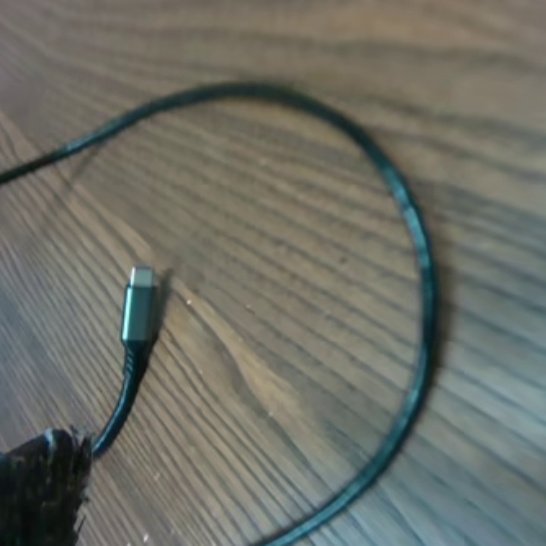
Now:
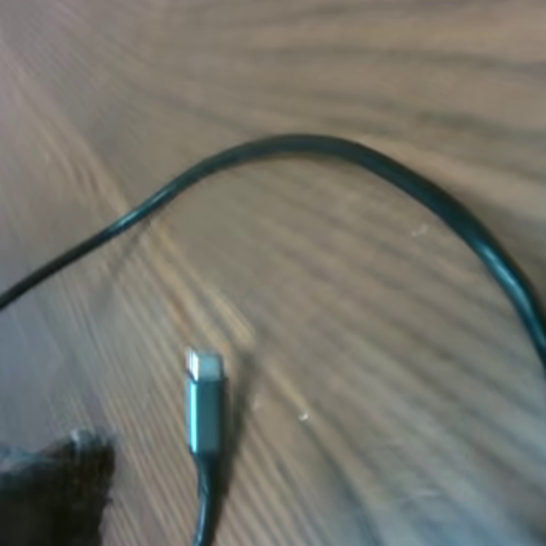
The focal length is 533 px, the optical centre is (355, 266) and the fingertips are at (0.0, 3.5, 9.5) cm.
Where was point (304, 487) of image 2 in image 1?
[201, 369]
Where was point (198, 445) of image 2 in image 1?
[129, 336]
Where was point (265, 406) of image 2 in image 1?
[173, 310]
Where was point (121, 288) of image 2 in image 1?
[40, 229]
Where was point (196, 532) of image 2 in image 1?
[119, 403]
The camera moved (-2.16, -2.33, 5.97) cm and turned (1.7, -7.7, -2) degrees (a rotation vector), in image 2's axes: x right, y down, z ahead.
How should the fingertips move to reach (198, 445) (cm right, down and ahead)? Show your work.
Match in image 1: (129, 336)
Lens distortion: small
With the camera's turn undone = (129, 336) rotated by (-1.7, 7.7, 2) degrees = (206, 342)
Shift in y = 342 - 445 = -103 px
Pixels from centre = 342 - 266 = 76 px
Depth = (focal length * move down - pixels from centre * move ahead) / shift = (533 * (-2.33) - 76 * 5.97) / (-103) = (-1241.89 - 453.72) / (-103) = -1695.61 / (-103) = 16.5 cm
Right of the camera = (x - centre x) * depth / focal length = (198 - 355) * 16.5 / 533 = -4.9 cm
Down from the camera = (y - centre y) * depth / focal length = (445 - 266) * 16.5 / 533 = 5.5 cm
From the fingertips = (right, down, depth) - fingertips = (-4.9, 5.5, 16.5) - (0.0, 3.5, 9.5) = (-4.9, 2.0, 7.0) cm
Would closing now pinch that exact spot? no
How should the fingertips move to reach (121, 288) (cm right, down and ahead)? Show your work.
Match in image 1: (40, 229)
Lens distortion: small
With the camera's turn undone = (40, 229) rotated by (-1.7, 7.7, 2) degrees = (132, 238)
Shift in y = 238 - 288 = -50 px
Pixels from centre = 238 - 266 = -28 px
Depth = (focal length * move down - pixels from centre * move ahead) / shift = (533 * (-2.33) - (-28) * 5.97) / (-50) = (-1241.89 - (-167.16)) / (-50) = -1074.73 / (-50) = 21.5 cm
Right of the camera = (x - centre x) * depth / focal length = (121 - 355) * 21.5 / 533 = -9.4 cm
Down from the camera = (y - centre y) * depth / focal length = (288 - 266) * 21.5 / 533 = 0.9 cm
From the fingertips = (right, down, depth) - fingertips = (-9.4, 0.9, 21.5) - (0.0, 3.5, 9.5) = (-9.4, -2.6, 12.0) cm
Would closing now pinch that exact spot? no
